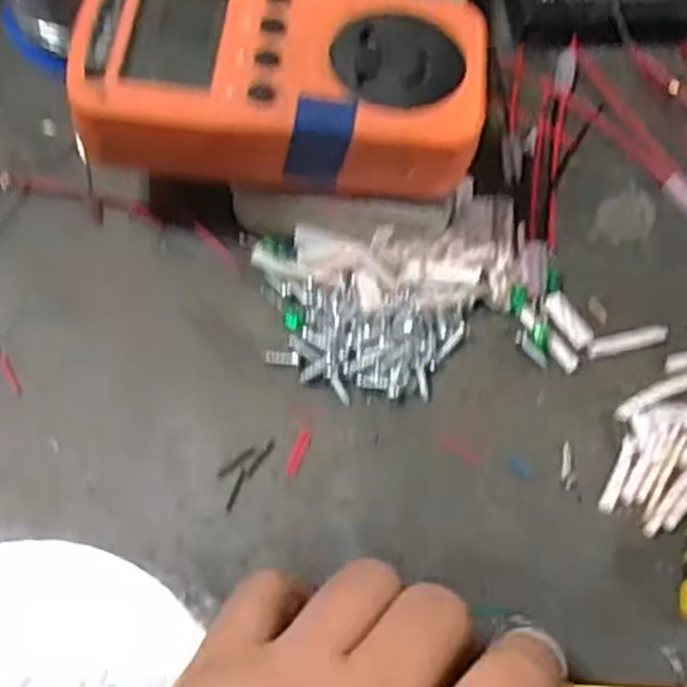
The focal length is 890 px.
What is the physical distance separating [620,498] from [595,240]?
0.098 meters

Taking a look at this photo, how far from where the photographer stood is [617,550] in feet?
0.928

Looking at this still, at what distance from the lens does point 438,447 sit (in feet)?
0.957

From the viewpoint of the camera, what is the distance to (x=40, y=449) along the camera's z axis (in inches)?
10.99

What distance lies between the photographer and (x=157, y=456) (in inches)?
11.12

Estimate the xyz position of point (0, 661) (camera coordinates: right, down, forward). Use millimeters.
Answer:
(-88, 82, 225)

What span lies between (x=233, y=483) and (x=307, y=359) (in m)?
0.048

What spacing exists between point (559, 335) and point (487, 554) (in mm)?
81

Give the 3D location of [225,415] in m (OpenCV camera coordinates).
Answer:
(-0.039, 0.024, 0.289)

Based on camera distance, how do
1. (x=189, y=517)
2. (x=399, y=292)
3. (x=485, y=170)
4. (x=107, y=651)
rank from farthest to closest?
(x=485, y=170), (x=399, y=292), (x=189, y=517), (x=107, y=651)

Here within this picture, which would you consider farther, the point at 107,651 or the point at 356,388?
the point at 356,388

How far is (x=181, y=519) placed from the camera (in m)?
0.274

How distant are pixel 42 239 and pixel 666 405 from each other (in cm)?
22.3

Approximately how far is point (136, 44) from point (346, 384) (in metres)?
0.127

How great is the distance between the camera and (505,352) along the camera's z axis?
308 millimetres

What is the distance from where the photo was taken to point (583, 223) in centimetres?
33.6

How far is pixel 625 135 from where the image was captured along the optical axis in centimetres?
35.4

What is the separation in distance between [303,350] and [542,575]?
103mm

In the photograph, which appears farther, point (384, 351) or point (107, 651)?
point (384, 351)

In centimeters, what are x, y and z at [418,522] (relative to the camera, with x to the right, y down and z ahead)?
(2.3, 5.6, 28.0)

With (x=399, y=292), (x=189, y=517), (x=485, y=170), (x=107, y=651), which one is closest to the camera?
(x=107, y=651)

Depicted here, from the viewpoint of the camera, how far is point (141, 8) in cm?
27.5

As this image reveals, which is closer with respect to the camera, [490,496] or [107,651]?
[107,651]
